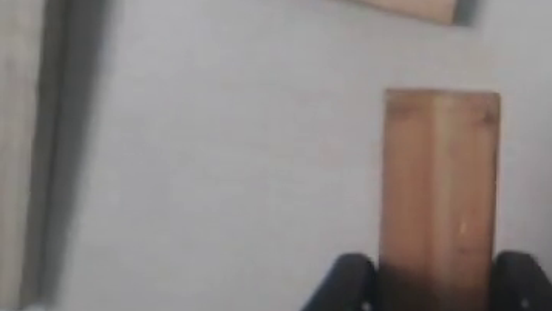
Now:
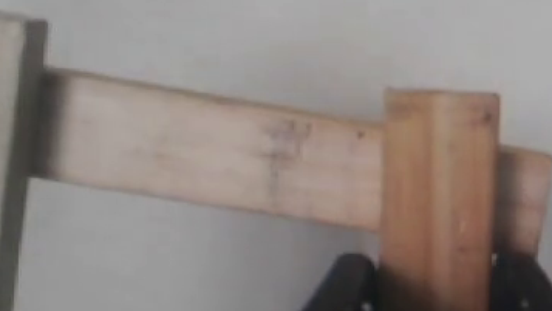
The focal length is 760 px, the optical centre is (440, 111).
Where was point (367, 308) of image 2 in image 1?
on the gripper
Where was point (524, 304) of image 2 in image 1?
on the gripper
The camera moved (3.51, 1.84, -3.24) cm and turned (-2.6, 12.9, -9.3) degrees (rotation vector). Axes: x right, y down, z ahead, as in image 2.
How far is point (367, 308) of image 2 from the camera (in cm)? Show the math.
Same point in image 1: it moves with the camera, so can't triangulate
Depth by eye ≈ 9.9 cm
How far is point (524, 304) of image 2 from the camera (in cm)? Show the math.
Same point in image 1: it moves with the camera, so can't triangulate
Depth by eye ≈ 9.5 cm
